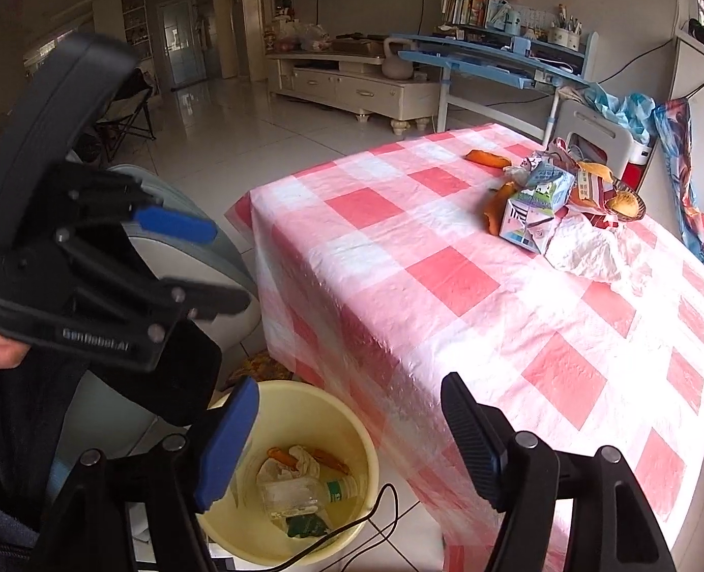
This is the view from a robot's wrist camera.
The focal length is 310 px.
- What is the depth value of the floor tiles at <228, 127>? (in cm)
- 183.8 cm.
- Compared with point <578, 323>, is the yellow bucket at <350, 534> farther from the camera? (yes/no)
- yes
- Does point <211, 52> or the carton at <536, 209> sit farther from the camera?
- Point <211, 52>.
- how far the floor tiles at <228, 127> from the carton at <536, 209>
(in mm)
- I'd say 2162 mm.
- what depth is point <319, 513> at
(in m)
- 0.420 m or so.
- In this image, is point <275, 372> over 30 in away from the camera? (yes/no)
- no
